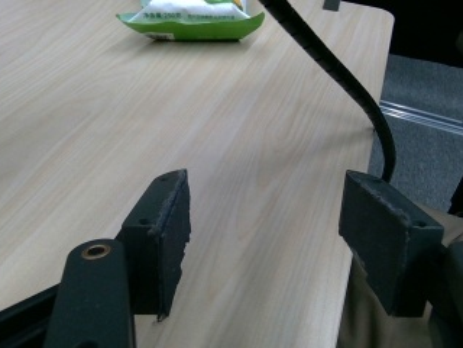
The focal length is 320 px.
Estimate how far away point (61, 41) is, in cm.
34.1
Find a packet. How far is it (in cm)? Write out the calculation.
Location: (170, 19)
Opposite edges: (122, 20), (262, 20)
Size in the image = 262 - 122 = 140 px
Physical size ≈ 14.3 cm
Distance from the camera = focal length * physical size / size in the image = 320 * 14.3 / 140 = 32.7 cm
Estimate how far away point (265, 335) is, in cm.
16.3
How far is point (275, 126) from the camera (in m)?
0.266
